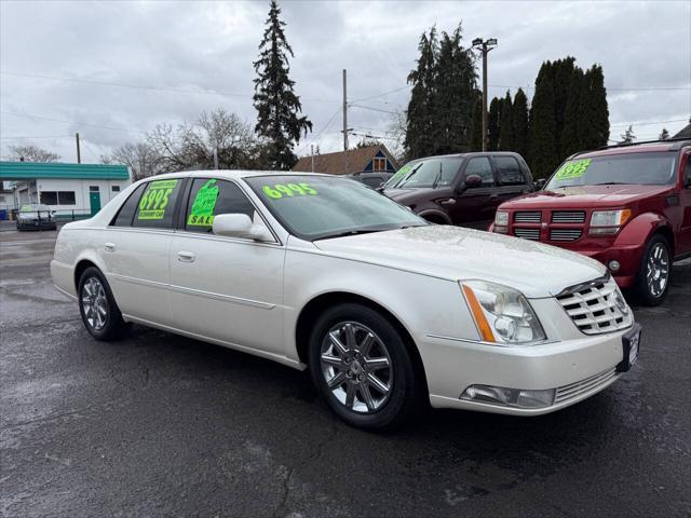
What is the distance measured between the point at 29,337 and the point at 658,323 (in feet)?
20.5

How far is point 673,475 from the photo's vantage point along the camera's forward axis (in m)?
2.51

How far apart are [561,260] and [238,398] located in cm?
227

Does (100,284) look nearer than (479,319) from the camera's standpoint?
No

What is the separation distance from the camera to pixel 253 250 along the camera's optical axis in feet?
11.4

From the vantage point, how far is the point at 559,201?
6.03 meters

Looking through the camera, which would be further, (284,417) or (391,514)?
(284,417)

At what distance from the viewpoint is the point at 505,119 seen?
2755 cm

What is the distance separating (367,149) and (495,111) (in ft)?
74.3

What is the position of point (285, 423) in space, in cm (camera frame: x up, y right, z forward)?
(-99, -36, 317)

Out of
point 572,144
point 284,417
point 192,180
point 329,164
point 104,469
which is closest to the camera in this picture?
point 104,469

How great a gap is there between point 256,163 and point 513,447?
37.8 metres

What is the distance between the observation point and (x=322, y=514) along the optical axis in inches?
90.0

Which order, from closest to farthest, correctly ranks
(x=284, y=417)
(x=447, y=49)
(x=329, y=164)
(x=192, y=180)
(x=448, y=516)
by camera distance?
(x=448, y=516) < (x=284, y=417) < (x=192, y=180) < (x=447, y=49) < (x=329, y=164)

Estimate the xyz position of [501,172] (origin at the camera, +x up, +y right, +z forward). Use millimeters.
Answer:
(1511, 2712, 9133)

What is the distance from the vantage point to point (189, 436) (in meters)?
3.04

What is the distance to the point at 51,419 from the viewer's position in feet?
10.9

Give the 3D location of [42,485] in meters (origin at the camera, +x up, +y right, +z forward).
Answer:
(-1.11, -1.48, 2.57)

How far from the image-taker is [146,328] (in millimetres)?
5465

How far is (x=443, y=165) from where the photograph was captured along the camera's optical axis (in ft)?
28.7

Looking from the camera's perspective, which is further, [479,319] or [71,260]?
[71,260]

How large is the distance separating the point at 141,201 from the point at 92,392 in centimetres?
169

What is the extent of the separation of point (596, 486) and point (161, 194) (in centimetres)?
374
